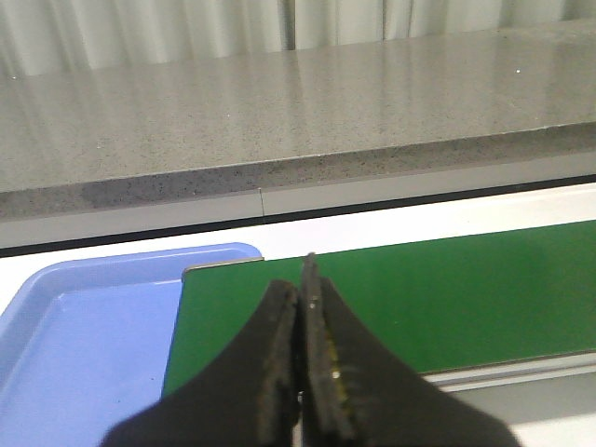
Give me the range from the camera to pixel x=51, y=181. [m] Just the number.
0.580
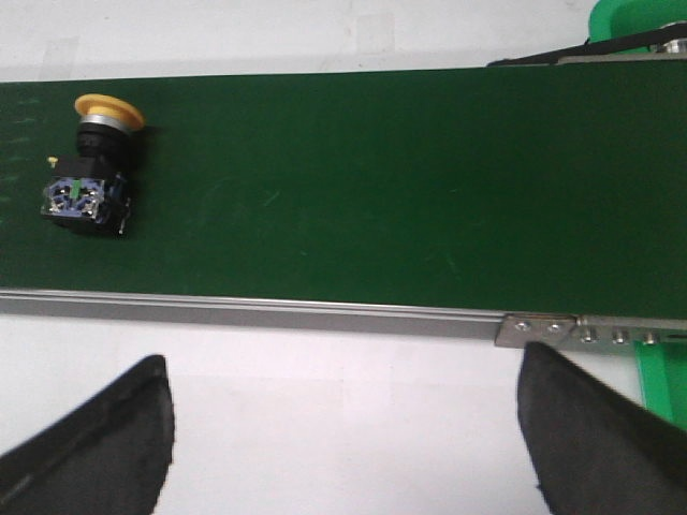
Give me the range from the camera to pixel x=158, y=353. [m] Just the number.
0.357
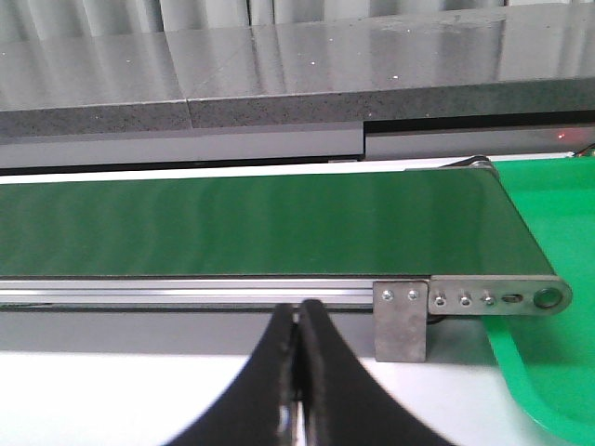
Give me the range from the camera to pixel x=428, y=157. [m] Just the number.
0.602
